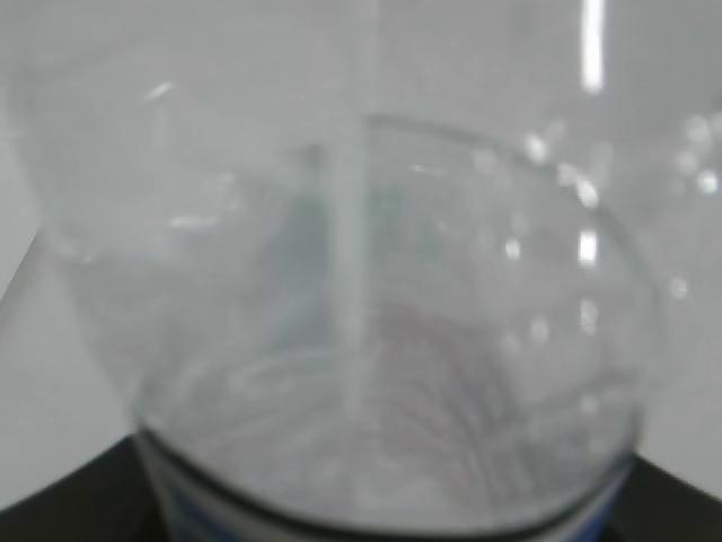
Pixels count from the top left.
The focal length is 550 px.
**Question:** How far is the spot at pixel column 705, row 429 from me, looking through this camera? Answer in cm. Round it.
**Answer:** 30 centimeters.

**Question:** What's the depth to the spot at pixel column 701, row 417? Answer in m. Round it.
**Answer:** 0.30 meters.

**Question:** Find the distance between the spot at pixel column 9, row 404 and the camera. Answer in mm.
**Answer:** 396 millimeters.

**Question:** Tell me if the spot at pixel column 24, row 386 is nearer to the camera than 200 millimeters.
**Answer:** No.

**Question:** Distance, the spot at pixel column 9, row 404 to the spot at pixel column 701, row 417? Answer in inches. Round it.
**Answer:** 17 inches.

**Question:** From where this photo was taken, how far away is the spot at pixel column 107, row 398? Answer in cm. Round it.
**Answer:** 40 centimeters.

